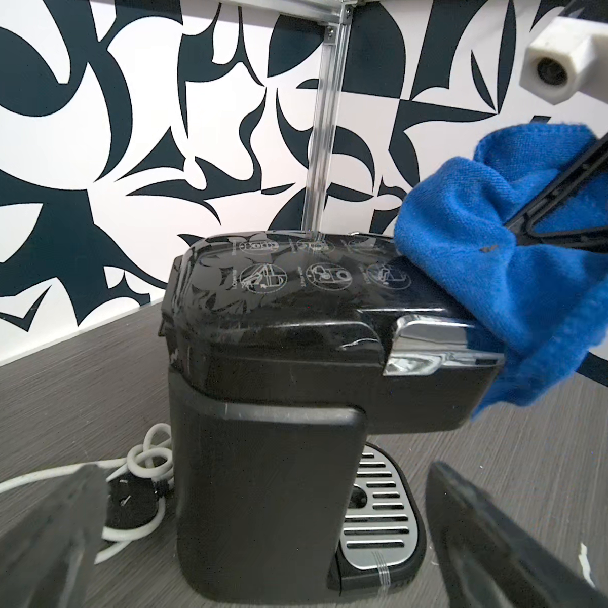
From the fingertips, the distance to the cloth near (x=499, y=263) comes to 13.8 cm.
